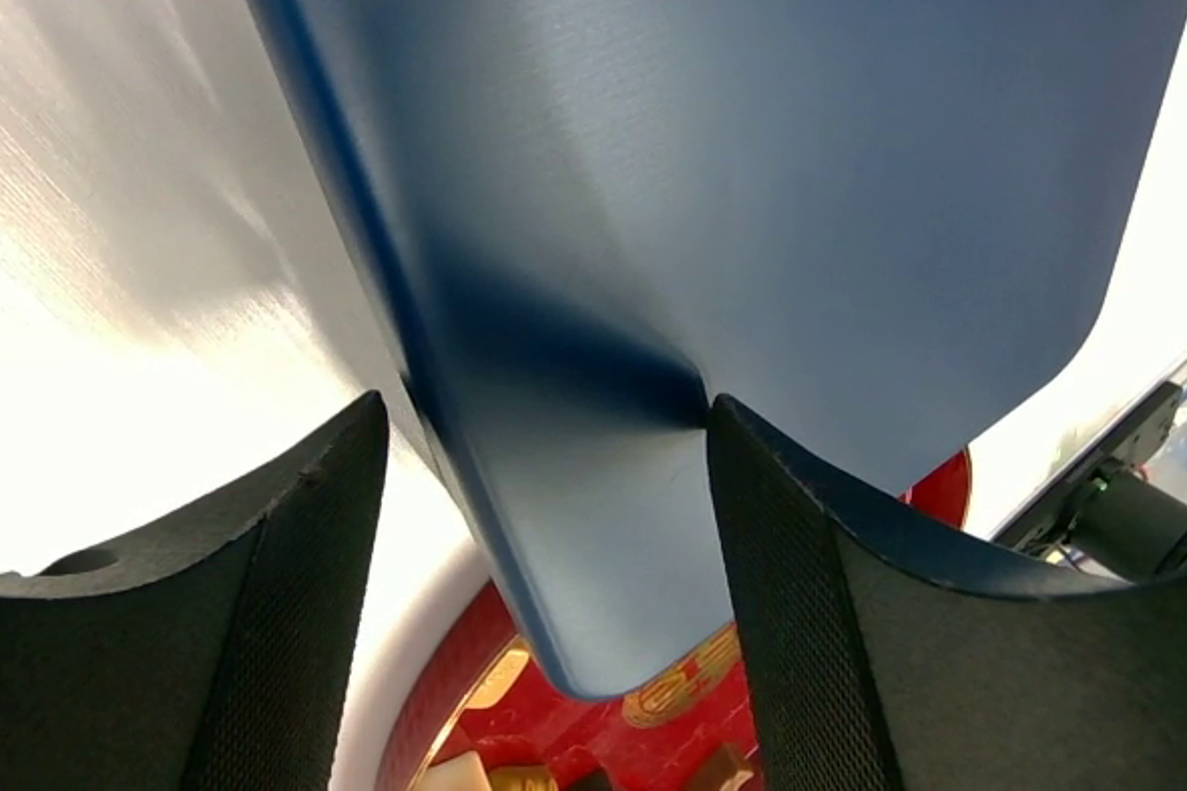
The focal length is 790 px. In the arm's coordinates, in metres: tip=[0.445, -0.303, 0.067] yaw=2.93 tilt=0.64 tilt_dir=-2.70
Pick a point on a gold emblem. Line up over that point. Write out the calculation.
Gold emblem: at (687, 681)
Where the gripper would land: (544, 410)
Offset right in the image ≈ 0.104 m
Offset up in the image ≈ -0.218 m
Image right, in the arm's axes = (cos(yaw), sin(yaw)) = (cos(2.93), sin(2.93)) = (-0.978, 0.210)
Image up, in the arm's axes = (-sin(yaw), cos(yaw)) = (-0.210, -0.978)
Move = offset right × image right + offset up × image up = 0.104 × (-0.978, 0.210) + (-0.218) × (-0.210, -0.978) = (-0.056, 0.235) m
Target = tip + move = (0.445, -0.303) + (-0.056, 0.235) = (0.389, -0.068) m
Distance to move = √((-0.056)² + 0.235²) = 0.242 m
Lined up before the move (within 0.02 m)? 0.242 ≥ 0.02, so no
